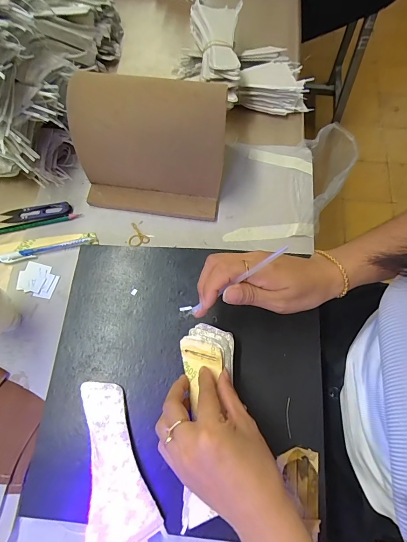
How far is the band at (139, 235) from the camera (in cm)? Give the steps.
Opposite edges: (134, 222), (134, 247)
Physical size ≈ 3.3 cm
Apparent size = 247 − 222 = 25 px
Focal length ≈ 320 px
Depth = focal length × physical size / apparent size = 320 × 3.3 / 25 = 42.2 cm
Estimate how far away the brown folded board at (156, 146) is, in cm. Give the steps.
Opposite edges: (69, 133), (225, 133)
Physical size ≈ 19.6 cm
Apparent size = 225 − 69 = 156 px
Depth = focal length × physical size / apparent size = 320 × 19.6 / 156 = 40.2 cm
